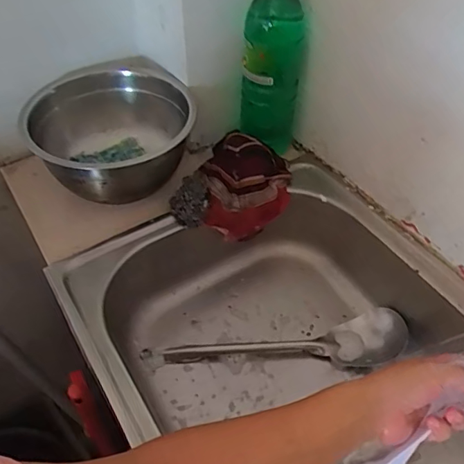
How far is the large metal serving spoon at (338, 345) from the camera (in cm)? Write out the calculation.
Edges: (150, 367), (405, 321)
Real size across the view ≈ 33.3 cm
Apparent size = √((405 - 150)² + (367 - 321)²) = 259 px
Focal length ≈ 490 px
Depth = focal length × real size / apparent size = 490 × 33.3 / 259 = 63.0 cm
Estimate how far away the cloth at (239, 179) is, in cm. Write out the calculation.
Edges: (238, 130), (238, 240)
Real size across the view ≈ 15.3 cm
Apparent size = 240 - 130 = 110 px
Depth = focal length × real size / apparent size = 490 × 15.3 / 110 = 68.2 cm
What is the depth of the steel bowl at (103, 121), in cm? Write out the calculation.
Edges: (19, 121), (195, 121)
Real size across the view ≈ 24.4 cm
Apparent size = 195 - 19 = 176 px
Depth = focal length × real size / apparent size = 490 × 24.4 / 176 = 67.9 cm
